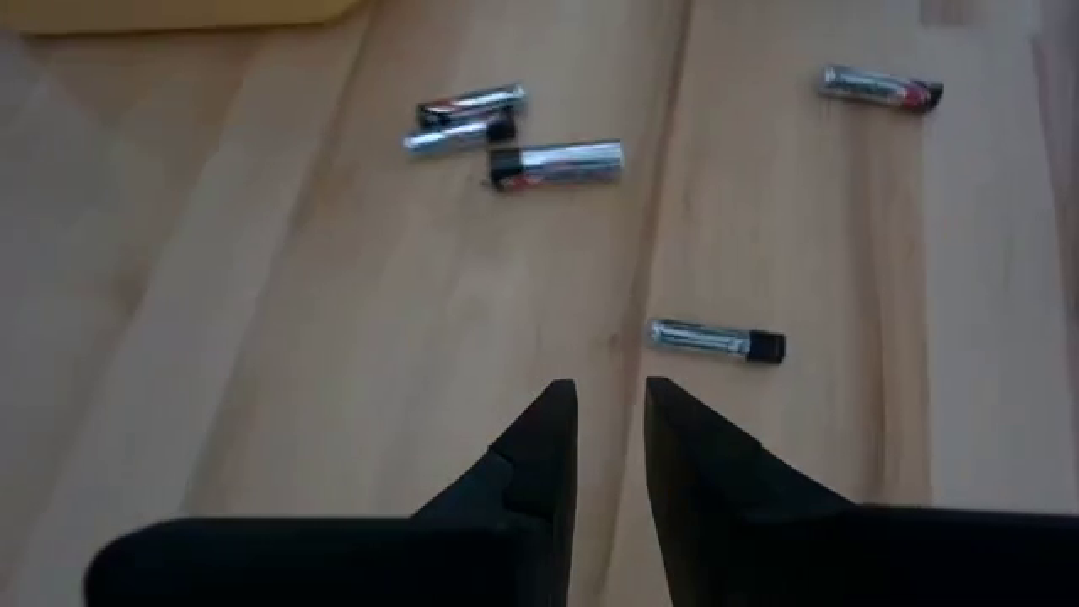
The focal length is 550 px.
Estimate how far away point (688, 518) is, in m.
0.07
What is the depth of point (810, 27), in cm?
22.7
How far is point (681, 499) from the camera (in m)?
0.08
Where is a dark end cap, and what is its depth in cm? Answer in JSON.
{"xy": [766, 343], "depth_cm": 17.8}
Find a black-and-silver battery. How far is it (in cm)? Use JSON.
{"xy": [579, 162], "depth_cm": 20.1}
